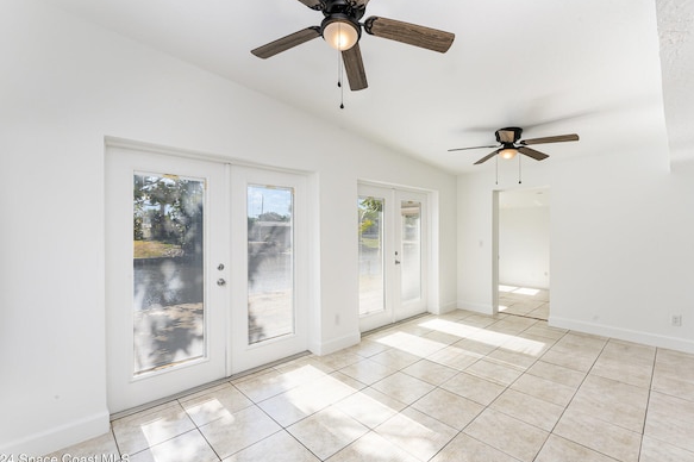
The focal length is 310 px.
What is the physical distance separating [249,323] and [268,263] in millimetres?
643

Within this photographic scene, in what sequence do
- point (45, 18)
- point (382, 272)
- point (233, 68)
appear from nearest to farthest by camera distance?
point (45, 18)
point (233, 68)
point (382, 272)

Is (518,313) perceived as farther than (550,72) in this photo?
Yes

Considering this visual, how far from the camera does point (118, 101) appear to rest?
239cm

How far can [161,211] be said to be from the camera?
2.76 m

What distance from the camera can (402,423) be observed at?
2.38m

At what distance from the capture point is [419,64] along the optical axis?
2.43 metres

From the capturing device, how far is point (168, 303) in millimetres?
2788

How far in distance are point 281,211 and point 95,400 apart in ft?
7.19

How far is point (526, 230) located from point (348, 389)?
7.14m

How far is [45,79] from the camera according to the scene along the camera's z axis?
2.14 m

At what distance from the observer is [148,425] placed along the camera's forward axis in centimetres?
238

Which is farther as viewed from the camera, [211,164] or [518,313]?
[518,313]

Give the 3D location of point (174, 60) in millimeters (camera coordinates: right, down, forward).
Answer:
(-1447, -1436, 2653)

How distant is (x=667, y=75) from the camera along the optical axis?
180cm

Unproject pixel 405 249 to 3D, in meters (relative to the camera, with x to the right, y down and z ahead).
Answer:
(0.96, 0.30, 5.12)

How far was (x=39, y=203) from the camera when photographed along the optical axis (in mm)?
2117

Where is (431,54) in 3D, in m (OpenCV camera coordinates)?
(0.62, -1.30, 2.28)

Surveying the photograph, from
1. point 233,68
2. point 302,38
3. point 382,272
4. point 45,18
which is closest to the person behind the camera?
point 302,38

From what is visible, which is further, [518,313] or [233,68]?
[518,313]

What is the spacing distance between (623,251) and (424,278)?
108 inches

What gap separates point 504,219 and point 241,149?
24.9 feet

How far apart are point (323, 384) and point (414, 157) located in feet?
11.2
